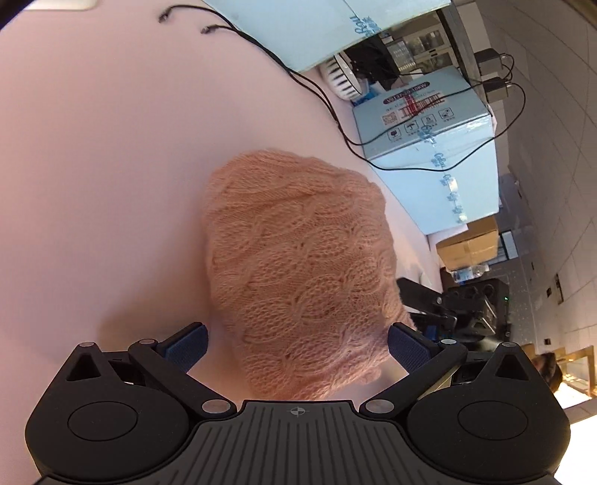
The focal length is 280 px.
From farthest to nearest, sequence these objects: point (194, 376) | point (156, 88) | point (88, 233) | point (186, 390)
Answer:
1. point (156, 88)
2. point (194, 376)
3. point (88, 233)
4. point (186, 390)

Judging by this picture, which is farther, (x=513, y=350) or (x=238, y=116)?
(x=238, y=116)

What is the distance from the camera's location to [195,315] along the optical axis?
151 mm

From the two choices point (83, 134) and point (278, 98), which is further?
point (278, 98)

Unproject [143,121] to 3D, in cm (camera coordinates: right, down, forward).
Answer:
(-10.2, -9.0, 14.7)

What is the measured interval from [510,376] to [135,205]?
0.19m

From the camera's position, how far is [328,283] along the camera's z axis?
5.51 inches

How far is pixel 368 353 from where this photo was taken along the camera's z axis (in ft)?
0.47

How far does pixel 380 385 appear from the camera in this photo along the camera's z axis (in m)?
0.32

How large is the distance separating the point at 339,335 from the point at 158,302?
0.315ft

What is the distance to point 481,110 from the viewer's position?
377mm

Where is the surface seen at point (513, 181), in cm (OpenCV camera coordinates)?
(437.1, -156.8, 430.2)

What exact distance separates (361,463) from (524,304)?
6.37 meters

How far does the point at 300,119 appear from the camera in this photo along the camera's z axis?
0.34m

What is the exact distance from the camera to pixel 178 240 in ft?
0.51

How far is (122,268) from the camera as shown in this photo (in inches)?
4.77

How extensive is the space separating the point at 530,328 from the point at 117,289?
638.2 cm
